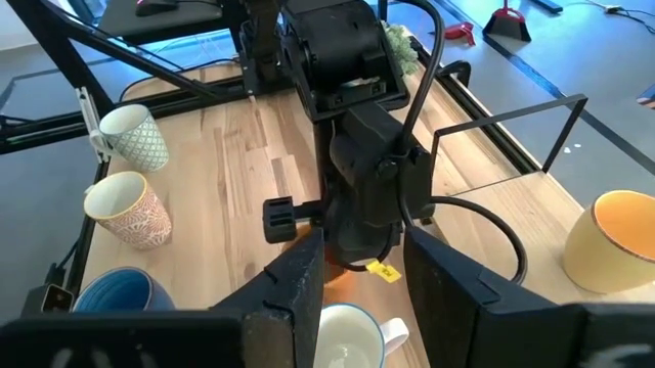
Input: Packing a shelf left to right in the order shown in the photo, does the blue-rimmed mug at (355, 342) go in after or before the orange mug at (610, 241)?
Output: Before.
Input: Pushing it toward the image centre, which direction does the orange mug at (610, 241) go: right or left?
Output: Left.
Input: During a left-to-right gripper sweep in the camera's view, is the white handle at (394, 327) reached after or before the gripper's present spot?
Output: After.
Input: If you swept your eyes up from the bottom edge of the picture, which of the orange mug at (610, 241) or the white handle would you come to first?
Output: The white handle.
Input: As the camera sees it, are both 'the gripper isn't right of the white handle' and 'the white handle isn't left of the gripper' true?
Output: Yes.
